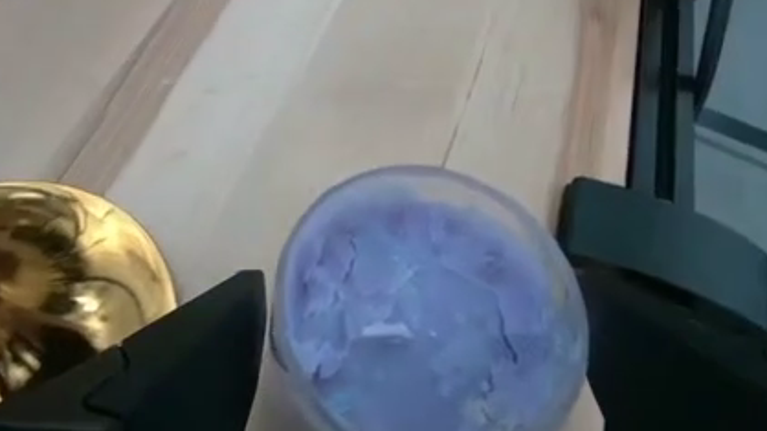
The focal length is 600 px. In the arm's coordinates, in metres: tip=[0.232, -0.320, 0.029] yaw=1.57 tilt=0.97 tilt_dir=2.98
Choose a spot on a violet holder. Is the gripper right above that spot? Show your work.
Violet holder: at (432, 320)
Where the gripper would land: (423, 302)
Gap right in the picture ≈ -0.001 m
Gap up in the picture ≈ -0.007 m
Picture right, in the arm's axes = (cos(yaw), sin(yaw)) = (cos(1.57), sin(1.57)) = (0.001, 1.000)
Picture up, in the arm's axes = (-sin(yaw), cos(yaw)) = (-1.000, 0.001)
Move = gap right * picture right + gap up * picture up = -0.001 * (0.001, 1.000) + (-0.007) * (-1.000, 0.001) = (0.007, -0.001) m
Target = tip + move = (0.232, -0.320) + (0.007, -0.001) = (0.239, -0.321) m
Distance to move = sqrt(0.007^2 + (-0.001)^2) = 0.007 m
Lined up (within 0.02 m)? 0.007 < 0.02, so yes
